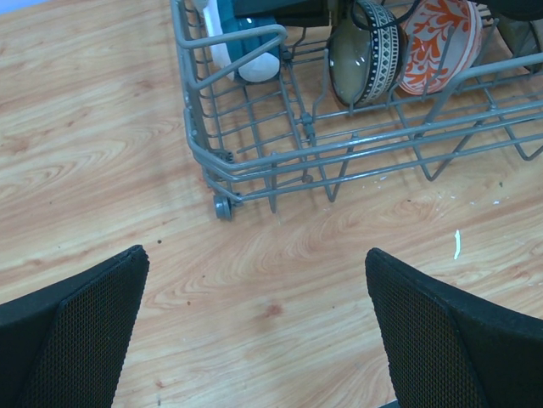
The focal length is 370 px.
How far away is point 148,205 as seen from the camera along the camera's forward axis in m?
0.43

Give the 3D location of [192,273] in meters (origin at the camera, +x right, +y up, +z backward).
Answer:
(-0.086, -0.074, -0.391)

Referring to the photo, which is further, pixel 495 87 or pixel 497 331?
pixel 495 87

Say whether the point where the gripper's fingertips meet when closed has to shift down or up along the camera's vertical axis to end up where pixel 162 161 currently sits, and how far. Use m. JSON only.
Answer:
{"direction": "up", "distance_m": 0.073}

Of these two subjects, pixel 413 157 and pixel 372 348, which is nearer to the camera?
pixel 372 348

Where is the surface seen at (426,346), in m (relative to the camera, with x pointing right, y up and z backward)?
(0.041, -0.038, -0.098)

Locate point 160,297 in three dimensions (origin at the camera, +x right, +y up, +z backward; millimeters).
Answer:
(-117, -99, -380)

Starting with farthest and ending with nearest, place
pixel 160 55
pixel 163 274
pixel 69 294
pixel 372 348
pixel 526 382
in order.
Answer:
pixel 160 55 > pixel 163 274 > pixel 372 348 > pixel 69 294 > pixel 526 382

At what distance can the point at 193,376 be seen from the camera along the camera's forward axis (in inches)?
13.70

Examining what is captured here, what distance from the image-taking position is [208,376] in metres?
0.35

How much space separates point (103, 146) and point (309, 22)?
11.59 inches

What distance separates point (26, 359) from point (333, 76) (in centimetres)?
45.0

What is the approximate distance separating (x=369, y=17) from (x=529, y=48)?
185mm

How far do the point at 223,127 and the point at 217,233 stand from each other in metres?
0.14

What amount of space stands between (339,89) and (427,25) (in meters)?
0.12

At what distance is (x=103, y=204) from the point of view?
0.43 metres

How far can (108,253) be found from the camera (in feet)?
1.32

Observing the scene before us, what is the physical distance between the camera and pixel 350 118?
1.538ft

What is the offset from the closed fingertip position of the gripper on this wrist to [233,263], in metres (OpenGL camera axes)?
(-0.034, -0.045, -0.245)

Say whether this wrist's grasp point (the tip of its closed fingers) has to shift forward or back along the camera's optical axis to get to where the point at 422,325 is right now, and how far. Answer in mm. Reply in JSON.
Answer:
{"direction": "back", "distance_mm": 48}

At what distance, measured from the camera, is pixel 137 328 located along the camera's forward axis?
0.37 metres

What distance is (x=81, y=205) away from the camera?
0.43 metres

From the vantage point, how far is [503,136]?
0.45 meters

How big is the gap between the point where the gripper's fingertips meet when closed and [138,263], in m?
0.05

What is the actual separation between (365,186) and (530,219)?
180 millimetres

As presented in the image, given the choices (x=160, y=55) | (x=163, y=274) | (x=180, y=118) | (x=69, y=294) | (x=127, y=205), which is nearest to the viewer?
(x=69, y=294)
